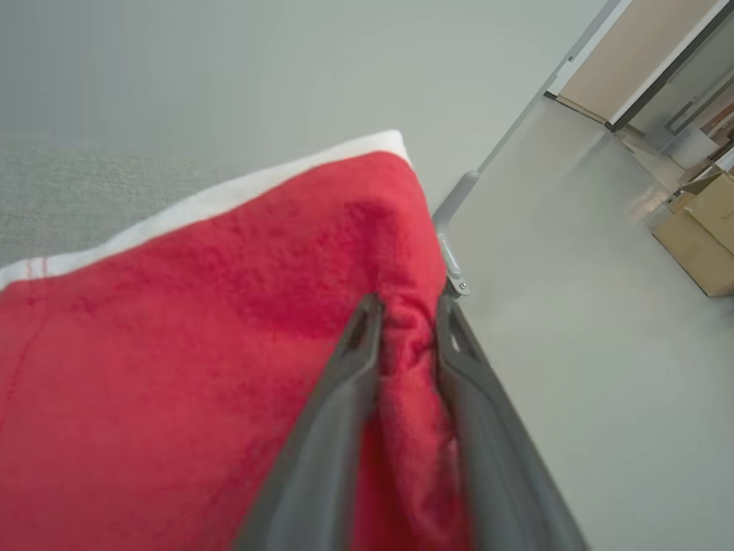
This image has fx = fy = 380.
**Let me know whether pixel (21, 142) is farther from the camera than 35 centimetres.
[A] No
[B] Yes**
[A]

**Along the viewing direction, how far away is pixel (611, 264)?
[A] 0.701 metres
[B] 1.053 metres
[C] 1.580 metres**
[C]

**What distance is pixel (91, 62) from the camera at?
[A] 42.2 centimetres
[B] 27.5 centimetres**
[A]

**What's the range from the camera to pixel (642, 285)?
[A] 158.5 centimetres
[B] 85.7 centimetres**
[A]

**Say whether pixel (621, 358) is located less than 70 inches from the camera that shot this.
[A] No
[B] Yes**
[B]

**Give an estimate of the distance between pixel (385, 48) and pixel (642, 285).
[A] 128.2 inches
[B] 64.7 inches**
[B]

